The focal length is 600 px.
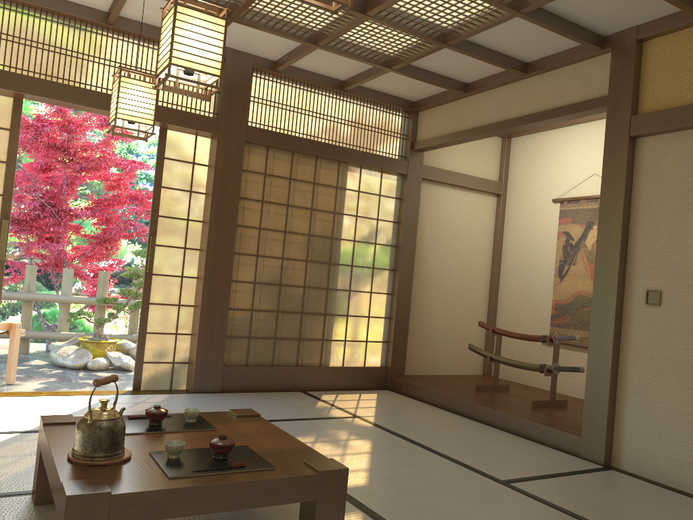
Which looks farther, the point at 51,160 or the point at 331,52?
the point at 51,160

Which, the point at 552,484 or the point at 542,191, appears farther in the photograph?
the point at 542,191

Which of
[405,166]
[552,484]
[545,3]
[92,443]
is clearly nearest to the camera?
[92,443]

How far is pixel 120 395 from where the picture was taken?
15.5 feet

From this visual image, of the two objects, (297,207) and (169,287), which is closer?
(169,287)

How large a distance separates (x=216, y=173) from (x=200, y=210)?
1.25ft

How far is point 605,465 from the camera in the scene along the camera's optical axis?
13.2 feet

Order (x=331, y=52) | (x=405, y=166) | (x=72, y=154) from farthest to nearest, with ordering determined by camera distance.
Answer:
(x=72, y=154), (x=405, y=166), (x=331, y=52)

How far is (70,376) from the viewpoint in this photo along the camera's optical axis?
230 inches

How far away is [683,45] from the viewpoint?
12.8 ft

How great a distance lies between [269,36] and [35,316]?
24.8 ft

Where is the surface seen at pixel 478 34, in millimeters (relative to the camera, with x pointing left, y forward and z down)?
(-986, 4496, -1686)

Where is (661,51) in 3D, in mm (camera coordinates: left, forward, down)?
(-2108, 4016, -1397)

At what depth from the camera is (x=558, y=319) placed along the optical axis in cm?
614

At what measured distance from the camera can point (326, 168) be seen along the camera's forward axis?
5.84m

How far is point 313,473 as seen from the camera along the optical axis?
2242 mm

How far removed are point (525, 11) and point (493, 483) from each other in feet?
9.59

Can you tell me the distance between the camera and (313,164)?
576 cm

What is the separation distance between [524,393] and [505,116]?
8.74 ft

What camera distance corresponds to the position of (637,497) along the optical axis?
339 cm

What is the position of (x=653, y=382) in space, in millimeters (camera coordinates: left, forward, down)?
(-1969, 3850, 788)

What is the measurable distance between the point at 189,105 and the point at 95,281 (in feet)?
12.6

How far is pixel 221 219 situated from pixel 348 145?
154cm
